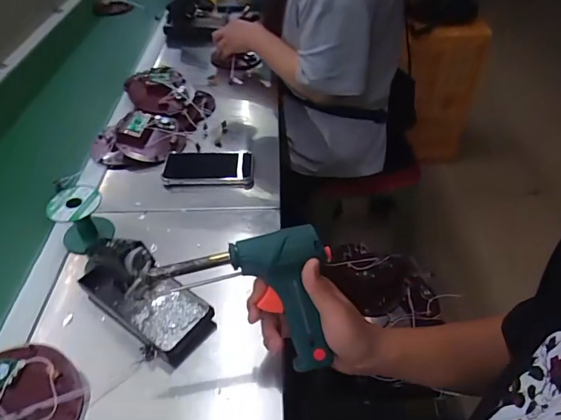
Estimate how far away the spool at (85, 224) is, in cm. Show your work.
Edge pixels: (62, 189), (94, 244)
True size: about 9.0 cm
Apparent size = sqrt((94 - 62)^2 + (244 - 189)^2) = 64 px
Focal length: about 420 px
Distance = focal length * true size / apparent size = 420 * 9.0 / 64 = 59.1 cm
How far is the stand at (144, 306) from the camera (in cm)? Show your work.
Edge pixels: (89, 249), (196, 347)
True size: about 16.9 cm
Apparent size = sqrt((196 - 89)^2 + (347 - 249)^2) = 145 px
Distance = focal length * true size / apparent size = 420 * 16.9 / 145 = 49.0 cm
